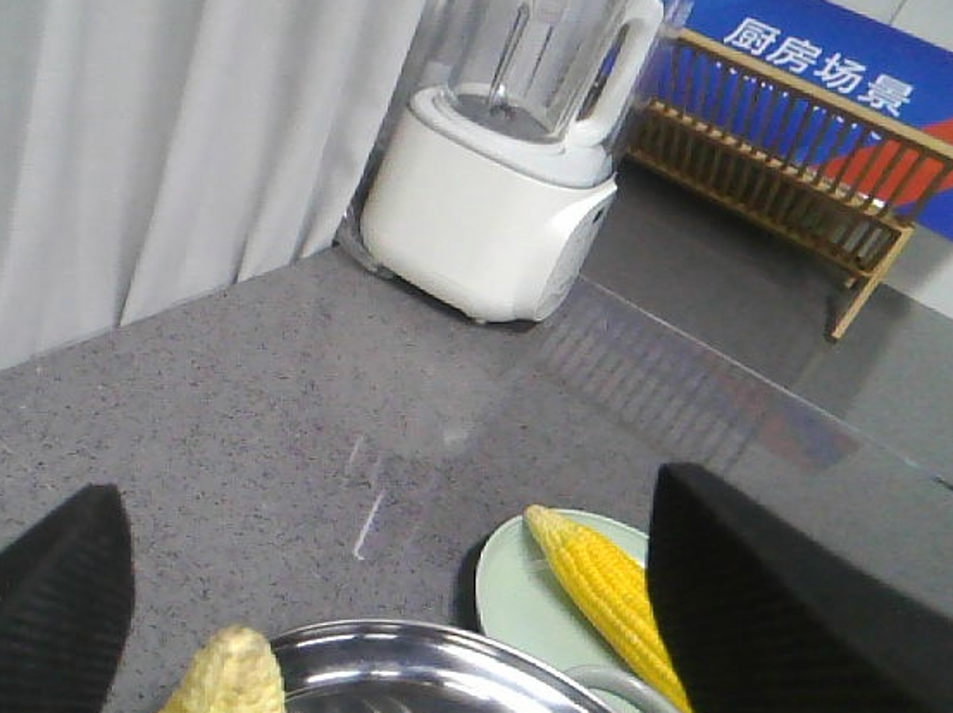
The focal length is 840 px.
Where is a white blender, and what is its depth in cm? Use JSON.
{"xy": [493, 190], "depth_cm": 74.5}
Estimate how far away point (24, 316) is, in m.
0.555
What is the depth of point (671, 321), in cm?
98.0
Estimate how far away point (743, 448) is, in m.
0.799
